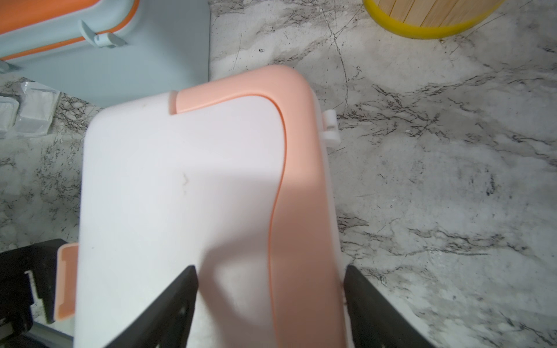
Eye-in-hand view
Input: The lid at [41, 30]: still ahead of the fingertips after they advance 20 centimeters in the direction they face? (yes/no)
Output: No
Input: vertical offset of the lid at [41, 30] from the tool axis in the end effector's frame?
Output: Up 11.3 centimeters
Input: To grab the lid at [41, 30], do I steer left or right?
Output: Left
